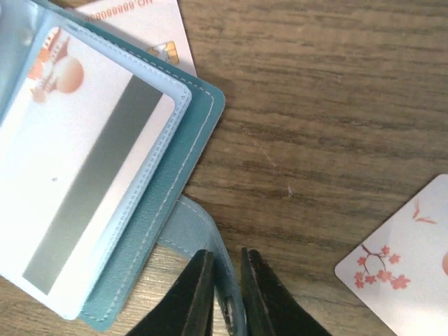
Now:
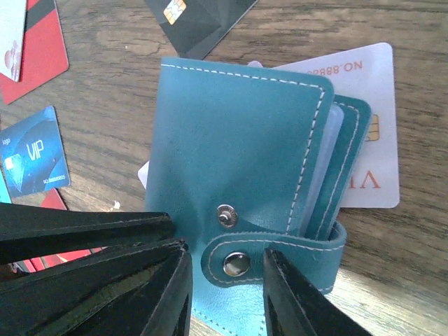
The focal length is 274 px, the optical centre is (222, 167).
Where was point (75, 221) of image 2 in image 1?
moved
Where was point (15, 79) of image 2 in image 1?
out of view
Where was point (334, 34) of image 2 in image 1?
out of view
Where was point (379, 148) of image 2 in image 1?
[183, 61]
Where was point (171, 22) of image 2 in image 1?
out of view
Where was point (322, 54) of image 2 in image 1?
out of view
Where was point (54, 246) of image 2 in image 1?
moved
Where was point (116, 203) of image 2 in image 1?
out of view
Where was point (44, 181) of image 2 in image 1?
out of view
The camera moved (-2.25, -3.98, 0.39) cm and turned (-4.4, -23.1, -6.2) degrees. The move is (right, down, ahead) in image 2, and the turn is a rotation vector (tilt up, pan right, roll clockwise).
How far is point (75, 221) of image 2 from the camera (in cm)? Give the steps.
In image 1: it moved, so can't triangulate
Depth ≈ 9.0 cm
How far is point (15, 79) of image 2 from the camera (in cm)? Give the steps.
In image 1: out of view, so can't triangulate
Depth ≈ 19.3 cm
